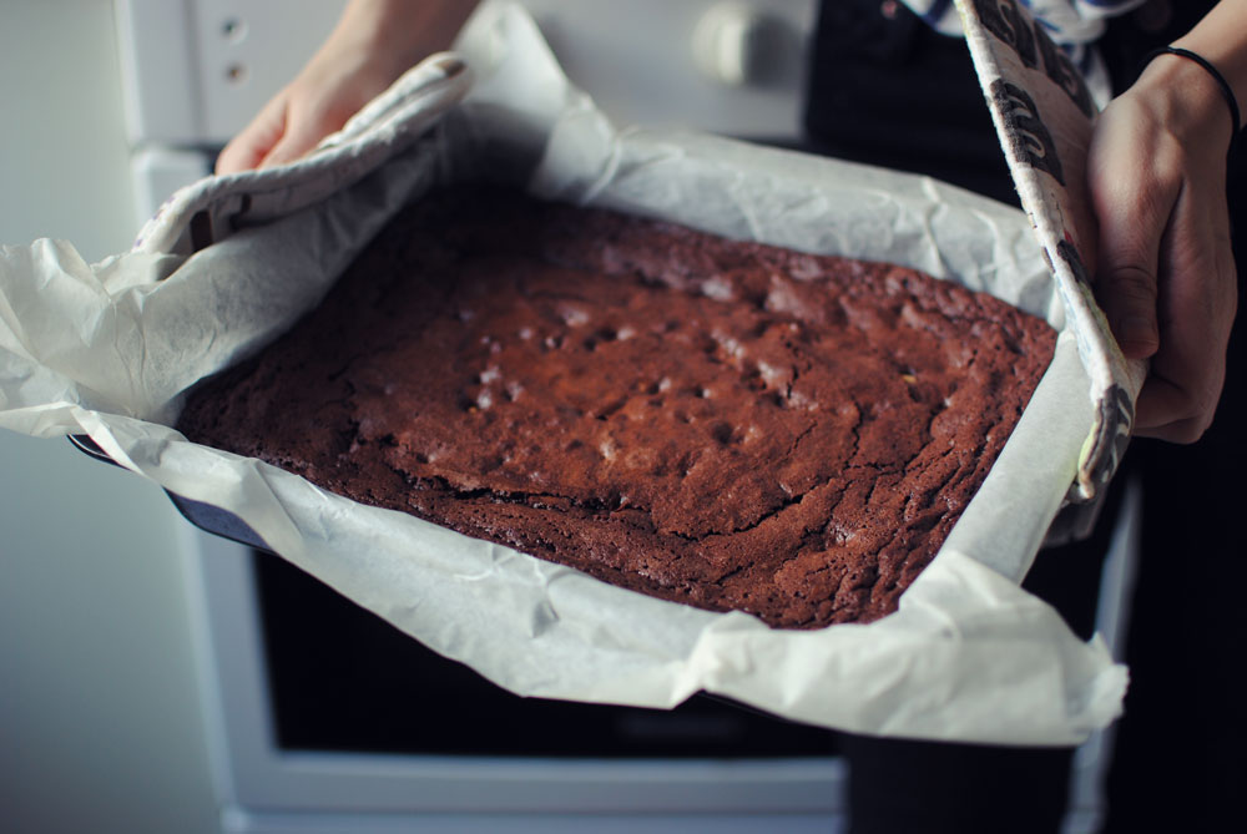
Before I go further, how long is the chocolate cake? A ruler laid along the chocolate cake would read about 27.7 cm.
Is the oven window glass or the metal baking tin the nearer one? Looking at the oven window glass and the metal baking tin, the camera sits closer to the metal baking tin.
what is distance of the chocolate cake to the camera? The depth at the chocolate cake is 51.3 cm.
